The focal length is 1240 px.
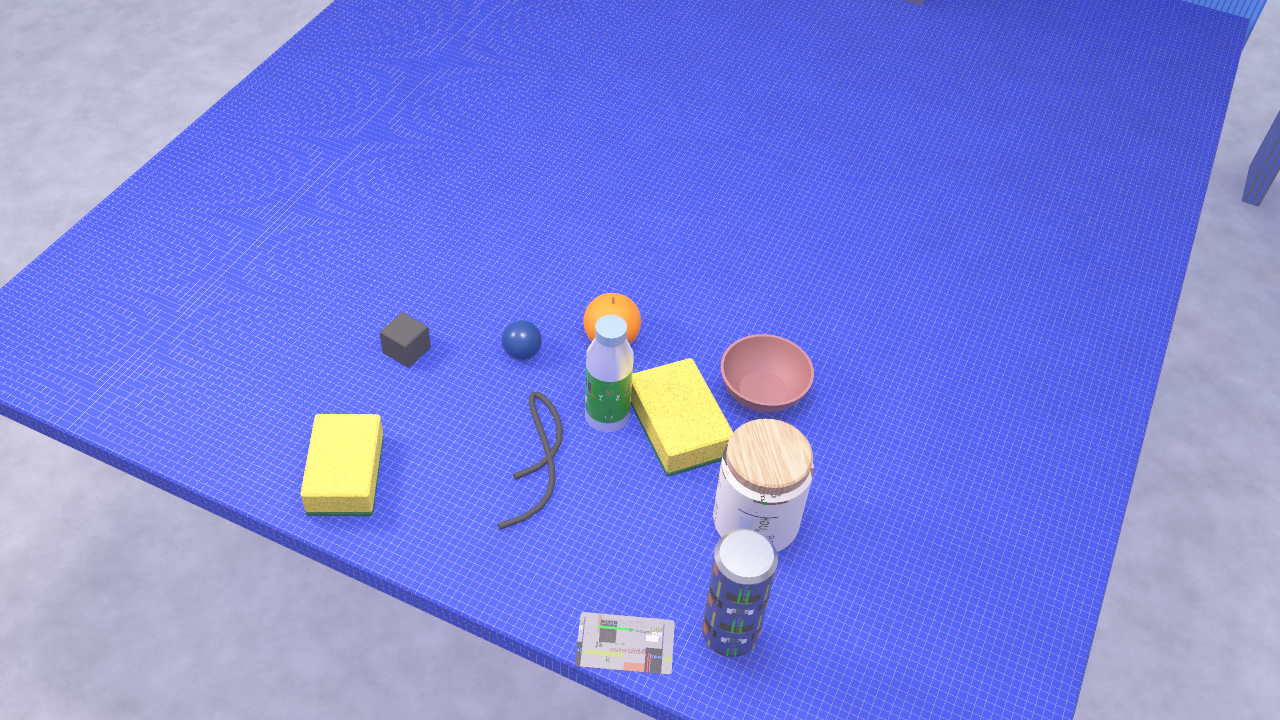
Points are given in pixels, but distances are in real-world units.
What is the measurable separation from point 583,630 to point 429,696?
701mm

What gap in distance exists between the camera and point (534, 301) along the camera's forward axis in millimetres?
1384

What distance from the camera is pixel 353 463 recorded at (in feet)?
3.89

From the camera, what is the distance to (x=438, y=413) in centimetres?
127.5

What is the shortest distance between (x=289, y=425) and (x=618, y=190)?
19.61 inches

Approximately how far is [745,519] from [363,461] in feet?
1.21

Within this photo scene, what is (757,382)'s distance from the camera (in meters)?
1.32

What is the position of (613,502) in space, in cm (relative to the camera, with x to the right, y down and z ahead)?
(-2.6, 13.9, 121.3)

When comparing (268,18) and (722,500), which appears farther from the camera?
(268,18)

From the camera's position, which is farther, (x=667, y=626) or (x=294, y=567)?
(x=294, y=567)

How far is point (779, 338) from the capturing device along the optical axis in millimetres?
1314

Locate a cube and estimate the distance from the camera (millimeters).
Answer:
(405, 339), 1290 millimeters

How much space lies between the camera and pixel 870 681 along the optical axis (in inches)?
43.36

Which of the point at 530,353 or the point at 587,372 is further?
the point at 530,353

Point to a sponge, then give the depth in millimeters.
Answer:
[679,416], 1239 millimeters

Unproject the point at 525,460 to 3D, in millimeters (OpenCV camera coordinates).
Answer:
(-115, 101, 1241)

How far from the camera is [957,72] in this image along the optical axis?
5.586 feet

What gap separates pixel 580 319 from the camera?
4.493 feet

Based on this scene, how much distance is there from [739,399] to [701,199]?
0.34m
